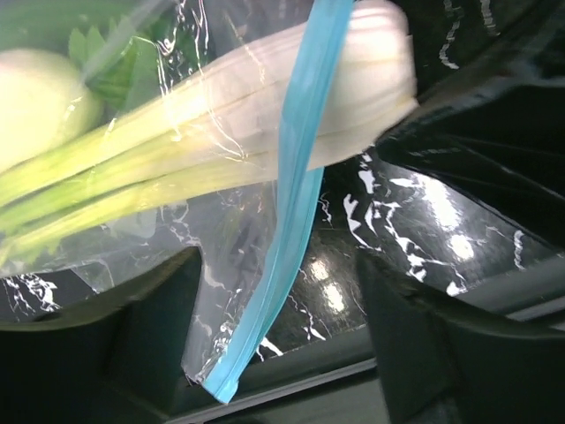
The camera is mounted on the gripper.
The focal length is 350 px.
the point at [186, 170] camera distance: 16.7 cm
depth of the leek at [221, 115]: 14.9 cm
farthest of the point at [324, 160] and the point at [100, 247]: The point at [100, 247]
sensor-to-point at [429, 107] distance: 11.2 cm
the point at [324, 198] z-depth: 21.0 cm
